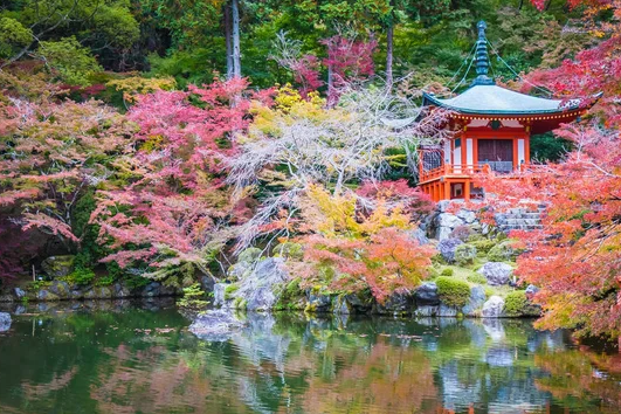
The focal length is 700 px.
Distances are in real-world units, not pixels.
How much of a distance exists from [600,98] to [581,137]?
9878mm

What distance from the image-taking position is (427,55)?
25989 mm

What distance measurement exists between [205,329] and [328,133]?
6426 mm

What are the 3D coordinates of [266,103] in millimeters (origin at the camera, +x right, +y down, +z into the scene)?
(-1303, -3038, 20566)

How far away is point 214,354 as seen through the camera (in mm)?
10801

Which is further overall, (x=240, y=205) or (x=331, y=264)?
(x=240, y=205)

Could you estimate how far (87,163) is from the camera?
20348 mm

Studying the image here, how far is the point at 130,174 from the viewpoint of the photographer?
64.4 ft

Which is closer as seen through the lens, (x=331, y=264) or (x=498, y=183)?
(x=498, y=183)

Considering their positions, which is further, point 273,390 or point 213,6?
point 213,6

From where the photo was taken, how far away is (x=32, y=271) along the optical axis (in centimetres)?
2044

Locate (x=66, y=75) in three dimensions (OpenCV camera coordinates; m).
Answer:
(-7.85, -4.23, 22.64)

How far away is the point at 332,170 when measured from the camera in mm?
17755

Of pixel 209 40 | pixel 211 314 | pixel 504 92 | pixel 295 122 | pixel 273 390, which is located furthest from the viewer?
pixel 209 40

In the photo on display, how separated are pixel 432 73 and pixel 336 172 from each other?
727cm

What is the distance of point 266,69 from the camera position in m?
26.2

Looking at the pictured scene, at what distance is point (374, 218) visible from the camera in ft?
49.2

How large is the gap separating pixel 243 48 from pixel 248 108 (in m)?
7.75

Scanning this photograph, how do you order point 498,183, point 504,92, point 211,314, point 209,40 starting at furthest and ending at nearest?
point 209,40
point 504,92
point 211,314
point 498,183

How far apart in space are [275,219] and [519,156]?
768 cm

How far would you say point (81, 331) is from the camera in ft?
44.7

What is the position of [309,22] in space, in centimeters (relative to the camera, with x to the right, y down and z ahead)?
(-4, -599, 2280)

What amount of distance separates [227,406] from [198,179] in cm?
1233
